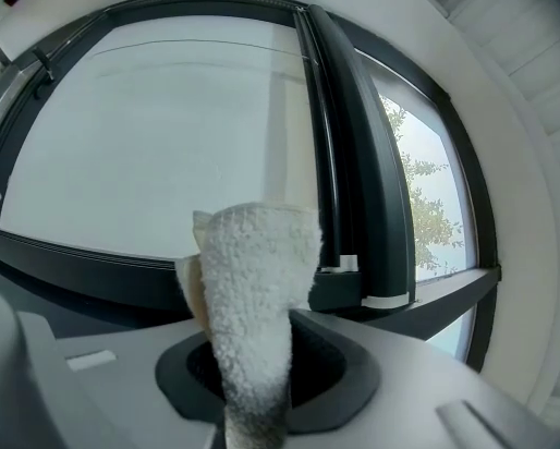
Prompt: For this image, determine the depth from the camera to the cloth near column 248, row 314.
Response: 2.7 in

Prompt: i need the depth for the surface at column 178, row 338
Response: 2.4 in

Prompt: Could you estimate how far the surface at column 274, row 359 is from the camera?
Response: 2.7 in

